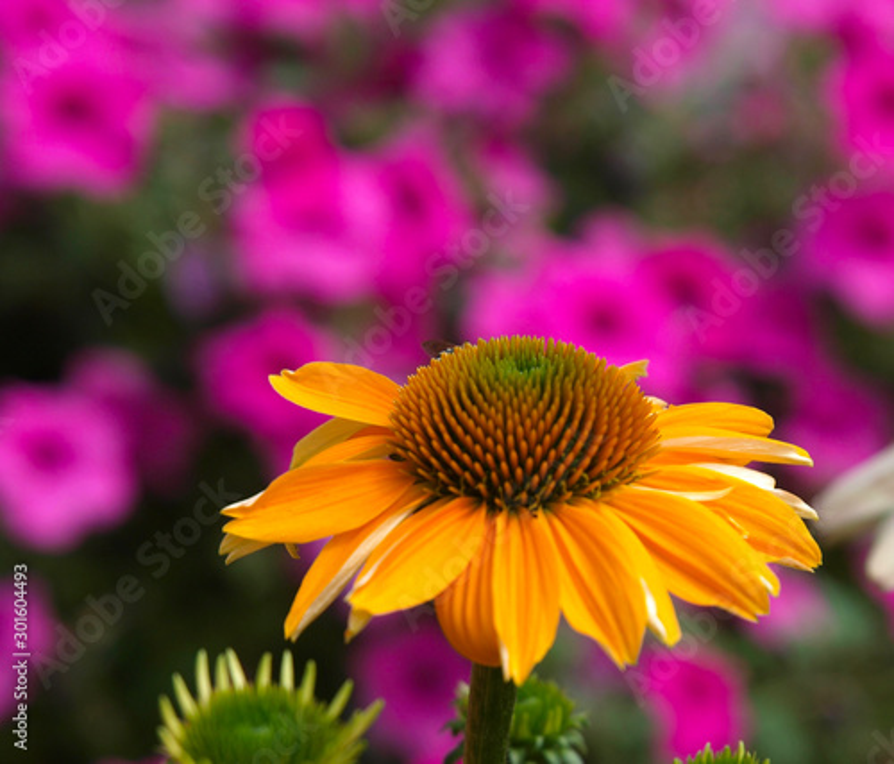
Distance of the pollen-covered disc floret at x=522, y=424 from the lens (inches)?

The image puts the pollen-covered disc floret at x=522, y=424 at a depth of 10.2 inches.

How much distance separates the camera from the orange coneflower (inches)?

Measured from the camera, the orange coneflower is 9.7 inches away.

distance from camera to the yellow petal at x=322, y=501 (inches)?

The distance between the lens and the yellow petal at x=322, y=501 is 9.7 inches.

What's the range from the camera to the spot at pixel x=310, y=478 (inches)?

The z-distance from the camera to the spot at pixel x=310, y=478 is 9.8 inches.

